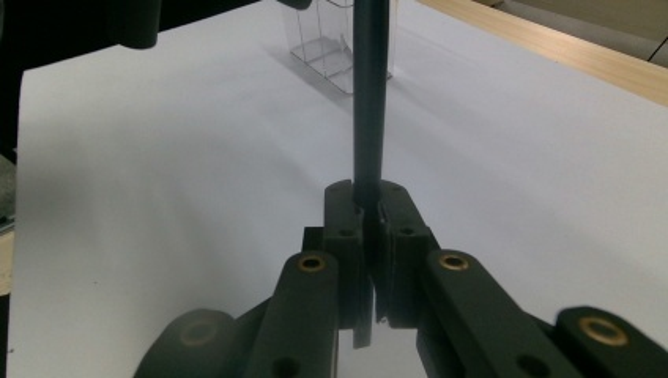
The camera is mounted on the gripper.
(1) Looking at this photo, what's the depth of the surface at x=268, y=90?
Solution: about 35.5 centimeters
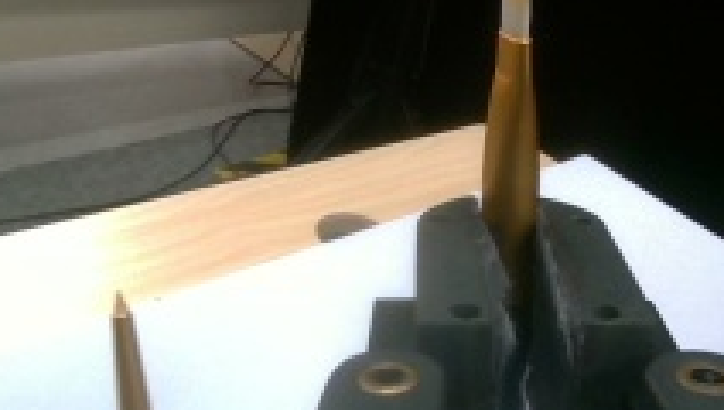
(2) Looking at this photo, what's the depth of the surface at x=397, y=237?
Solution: about 46.8 centimeters
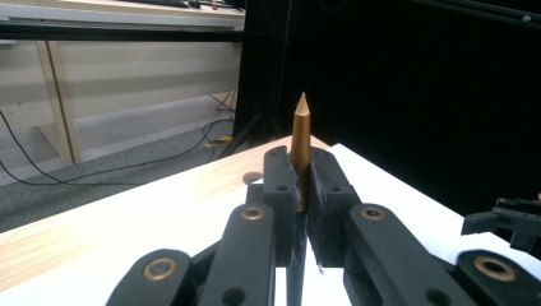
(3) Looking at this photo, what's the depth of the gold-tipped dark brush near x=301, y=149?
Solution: about 9.5 centimeters
